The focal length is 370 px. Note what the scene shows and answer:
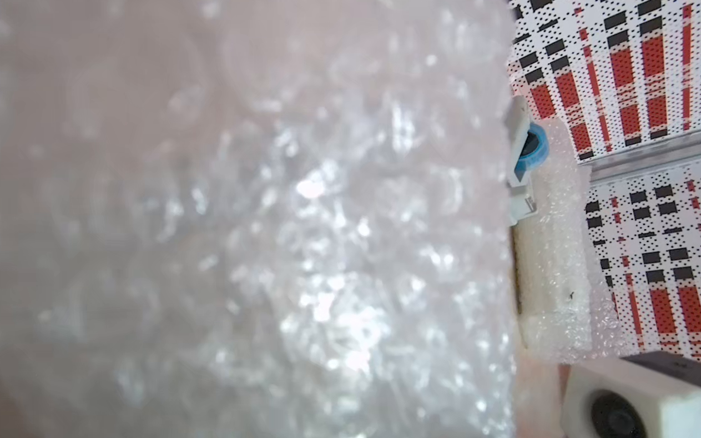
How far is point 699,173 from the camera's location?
708 millimetres

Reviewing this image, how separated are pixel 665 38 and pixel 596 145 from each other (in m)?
0.21

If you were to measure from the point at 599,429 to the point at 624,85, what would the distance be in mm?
657

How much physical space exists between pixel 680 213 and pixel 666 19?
1.013 feet

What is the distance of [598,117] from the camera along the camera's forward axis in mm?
710

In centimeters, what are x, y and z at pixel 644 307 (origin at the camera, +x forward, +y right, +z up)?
(68.0, 49.1, -14.5)

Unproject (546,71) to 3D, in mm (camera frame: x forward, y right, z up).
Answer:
(637, 295, 207)

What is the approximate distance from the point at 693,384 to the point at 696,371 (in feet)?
0.04

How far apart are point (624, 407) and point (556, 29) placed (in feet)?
1.86

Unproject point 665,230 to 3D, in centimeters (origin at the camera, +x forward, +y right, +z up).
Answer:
(70.5, 53.1, -2.3)

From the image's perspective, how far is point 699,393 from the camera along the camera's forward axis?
0.396 ft

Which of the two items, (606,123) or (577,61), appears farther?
(606,123)

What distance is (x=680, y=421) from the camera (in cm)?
12.0

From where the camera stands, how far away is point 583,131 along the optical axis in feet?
2.42

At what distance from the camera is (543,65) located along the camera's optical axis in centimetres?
63.0

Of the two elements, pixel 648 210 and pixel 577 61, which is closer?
pixel 577 61

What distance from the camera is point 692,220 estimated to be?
27.08 inches

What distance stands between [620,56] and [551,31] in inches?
4.53

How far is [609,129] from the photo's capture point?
732 mm

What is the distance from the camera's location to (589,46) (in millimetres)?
600
